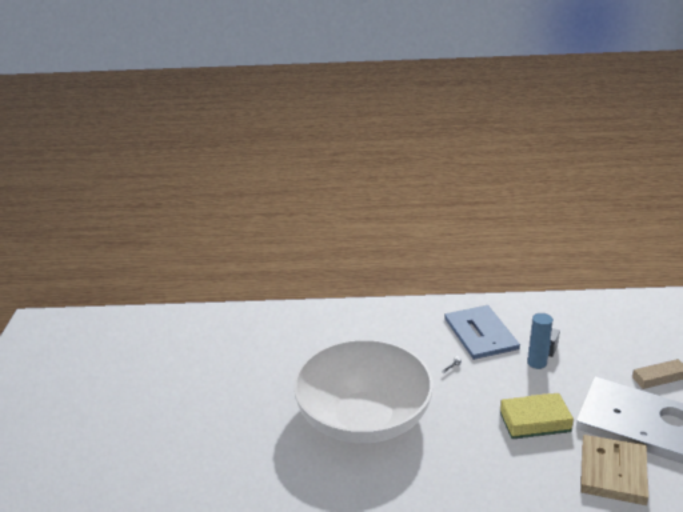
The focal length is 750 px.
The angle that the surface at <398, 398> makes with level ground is 24 degrees.
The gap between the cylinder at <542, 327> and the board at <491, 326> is 2.3 cm.
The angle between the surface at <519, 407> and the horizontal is 0 degrees.
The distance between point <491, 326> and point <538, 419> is 23.2 cm.
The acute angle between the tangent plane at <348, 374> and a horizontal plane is 32 degrees.
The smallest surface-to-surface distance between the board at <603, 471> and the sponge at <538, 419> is 2.0 cm.
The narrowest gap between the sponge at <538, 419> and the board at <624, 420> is 0.6 cm.
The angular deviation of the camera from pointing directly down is 59 degrees.
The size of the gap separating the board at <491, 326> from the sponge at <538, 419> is 11.7 cm.
